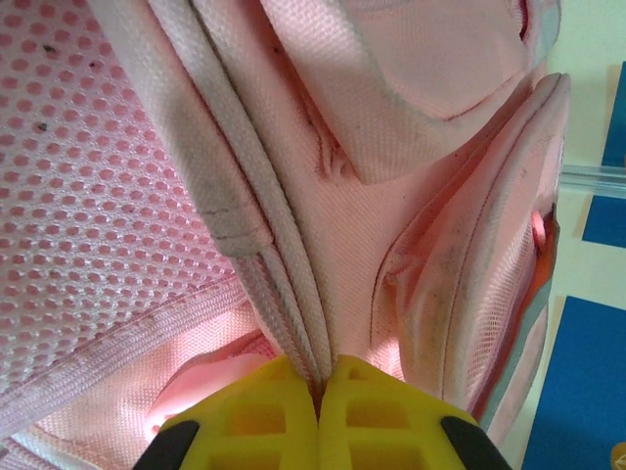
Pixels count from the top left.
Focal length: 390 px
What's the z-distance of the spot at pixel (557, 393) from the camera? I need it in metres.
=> about 0.630 metres
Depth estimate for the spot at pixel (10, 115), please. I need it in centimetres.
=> about 6.6 centimetres
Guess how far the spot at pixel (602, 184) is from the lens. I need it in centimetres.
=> about 71.8 centimetres
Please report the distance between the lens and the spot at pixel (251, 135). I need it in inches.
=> about 2.6 inches
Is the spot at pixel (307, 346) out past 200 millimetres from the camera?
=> nope
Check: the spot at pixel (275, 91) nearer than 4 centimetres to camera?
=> nope
